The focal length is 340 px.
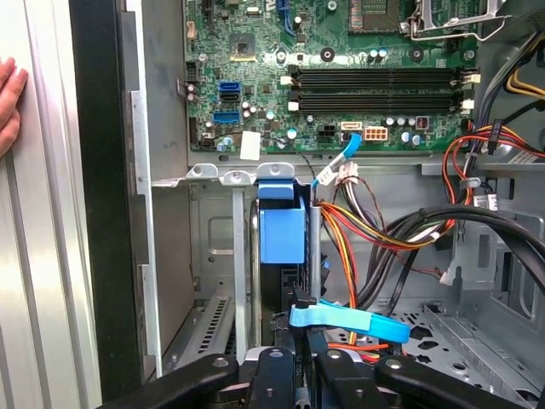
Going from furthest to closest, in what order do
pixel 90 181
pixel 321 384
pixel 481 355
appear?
pixel 481 355 → pixel 90 181 → pixel 321 384

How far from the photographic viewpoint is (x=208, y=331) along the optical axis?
0.254 meters

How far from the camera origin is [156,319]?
0.160 m

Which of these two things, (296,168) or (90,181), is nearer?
(90,181)

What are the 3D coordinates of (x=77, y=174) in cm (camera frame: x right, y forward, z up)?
(-19.0, 32.5, 3.4)

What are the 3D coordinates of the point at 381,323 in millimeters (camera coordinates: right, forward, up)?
(54, 165, -56)

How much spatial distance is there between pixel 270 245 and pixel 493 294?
0.215 meters

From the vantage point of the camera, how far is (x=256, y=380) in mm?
95

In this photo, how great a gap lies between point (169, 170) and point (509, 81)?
28.0cm

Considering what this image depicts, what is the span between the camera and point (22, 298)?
0.342m

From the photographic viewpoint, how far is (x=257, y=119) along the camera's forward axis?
297 millimetres

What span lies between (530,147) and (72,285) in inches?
16.85

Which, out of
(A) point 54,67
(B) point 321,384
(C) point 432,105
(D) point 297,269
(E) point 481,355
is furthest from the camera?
(A) point 54,67

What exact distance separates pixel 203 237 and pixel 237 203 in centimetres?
17.2

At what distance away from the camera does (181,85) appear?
288mm

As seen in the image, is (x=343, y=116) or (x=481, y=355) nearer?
(x=481, y=355)

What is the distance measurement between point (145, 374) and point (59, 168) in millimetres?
250

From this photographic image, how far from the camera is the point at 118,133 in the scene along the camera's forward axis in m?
0.142

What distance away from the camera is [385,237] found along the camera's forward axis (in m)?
0.247

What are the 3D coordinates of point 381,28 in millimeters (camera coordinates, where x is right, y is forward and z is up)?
(94, 286, 154)

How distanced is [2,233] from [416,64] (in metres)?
0.426

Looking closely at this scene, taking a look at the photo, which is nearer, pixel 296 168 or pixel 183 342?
pixel 183 342

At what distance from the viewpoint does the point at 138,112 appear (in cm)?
14.7
